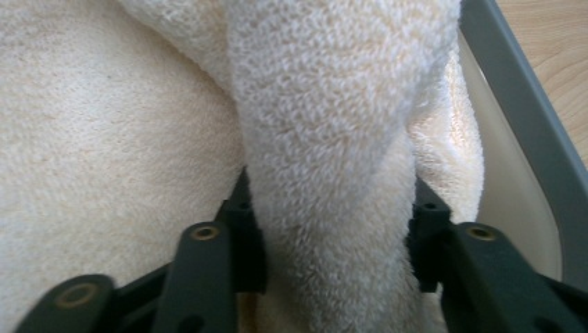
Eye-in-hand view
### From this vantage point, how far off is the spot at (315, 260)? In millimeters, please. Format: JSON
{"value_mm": 72}

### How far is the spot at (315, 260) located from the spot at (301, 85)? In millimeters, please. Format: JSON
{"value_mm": 41}

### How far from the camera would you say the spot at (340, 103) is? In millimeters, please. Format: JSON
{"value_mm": 68}

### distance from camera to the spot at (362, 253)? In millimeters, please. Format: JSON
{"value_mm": 72}

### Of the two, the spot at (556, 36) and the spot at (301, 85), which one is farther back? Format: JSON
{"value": "spot at (556, 36)"}

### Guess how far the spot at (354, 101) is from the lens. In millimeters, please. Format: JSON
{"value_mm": 68}

